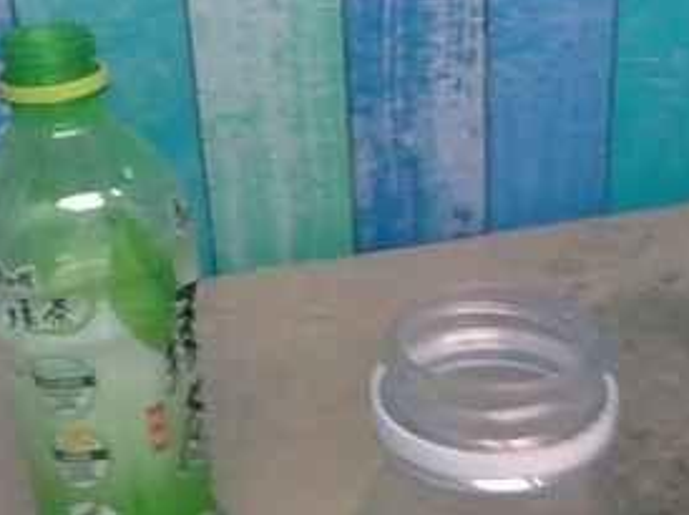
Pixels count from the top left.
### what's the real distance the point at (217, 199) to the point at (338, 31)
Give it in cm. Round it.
Roughly 13 centimetres in a straight line.

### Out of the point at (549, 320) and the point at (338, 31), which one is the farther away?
The point at (338, 31) is more distant.

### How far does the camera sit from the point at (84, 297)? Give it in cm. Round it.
28 centimetres or so.

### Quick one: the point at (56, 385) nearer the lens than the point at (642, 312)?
Yes.

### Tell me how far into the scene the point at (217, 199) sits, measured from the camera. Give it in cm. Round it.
Maybe 63 centimetres.

